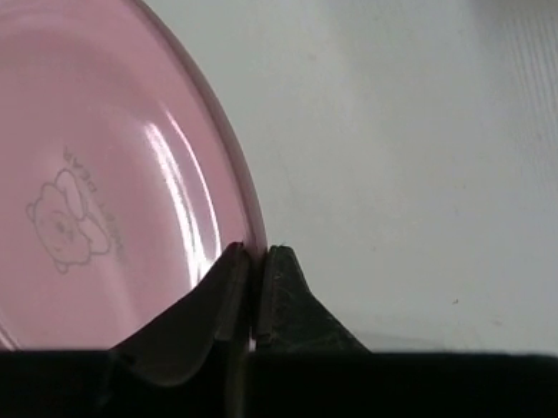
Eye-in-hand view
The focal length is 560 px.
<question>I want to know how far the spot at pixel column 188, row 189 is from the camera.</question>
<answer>6.8 inches</answer>
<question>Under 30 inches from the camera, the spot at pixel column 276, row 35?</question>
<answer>yes</answer>
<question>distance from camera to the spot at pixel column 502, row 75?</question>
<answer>14.1 inches</answer>
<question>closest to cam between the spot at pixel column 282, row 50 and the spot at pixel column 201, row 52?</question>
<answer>the spot at pixel column 282, row 50</answer>
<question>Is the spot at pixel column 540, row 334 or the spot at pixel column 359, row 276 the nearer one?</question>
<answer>the spot at pixel column 540, row 334</answer>
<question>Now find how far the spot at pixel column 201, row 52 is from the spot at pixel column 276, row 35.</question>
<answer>4.3 inches</answer>
